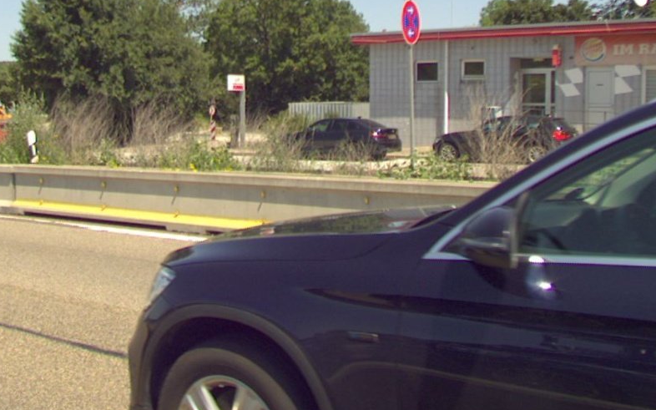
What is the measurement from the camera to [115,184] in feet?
39.3

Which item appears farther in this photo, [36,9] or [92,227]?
[36,9]

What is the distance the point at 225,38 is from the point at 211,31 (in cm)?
243

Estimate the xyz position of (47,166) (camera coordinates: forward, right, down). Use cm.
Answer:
(1331, -466, -59)

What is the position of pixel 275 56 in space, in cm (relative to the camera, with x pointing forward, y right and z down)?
(6517, -424, -1136)

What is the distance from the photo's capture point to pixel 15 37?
1490 inches

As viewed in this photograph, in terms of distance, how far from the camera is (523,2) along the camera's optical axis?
64.6 metres

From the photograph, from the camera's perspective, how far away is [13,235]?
36.3 feet

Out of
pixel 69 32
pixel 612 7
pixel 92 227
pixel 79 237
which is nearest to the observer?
pixel 79 237

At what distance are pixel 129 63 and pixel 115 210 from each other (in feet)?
87.5

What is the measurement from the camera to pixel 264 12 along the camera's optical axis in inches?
2626

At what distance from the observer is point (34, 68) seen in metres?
36.5

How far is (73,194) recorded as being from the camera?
12.5 meters

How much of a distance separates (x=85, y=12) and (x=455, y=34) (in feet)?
58.8

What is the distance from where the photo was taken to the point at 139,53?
37.4 m

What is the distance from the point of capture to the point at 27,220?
41.9 feet

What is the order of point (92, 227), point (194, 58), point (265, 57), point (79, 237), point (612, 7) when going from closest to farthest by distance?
point (79, 237)
point (92, 227)
point (194, 58)
point (612, 7)
point (265, 57)

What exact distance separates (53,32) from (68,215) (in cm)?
2670

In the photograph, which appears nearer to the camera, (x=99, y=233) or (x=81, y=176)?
(x=99, y=233)

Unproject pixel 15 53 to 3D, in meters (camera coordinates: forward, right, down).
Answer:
(38.78, -15.36, -7.18)

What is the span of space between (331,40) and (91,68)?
27.6 m

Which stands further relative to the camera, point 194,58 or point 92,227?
point 194,58

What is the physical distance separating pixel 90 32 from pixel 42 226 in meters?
27.5
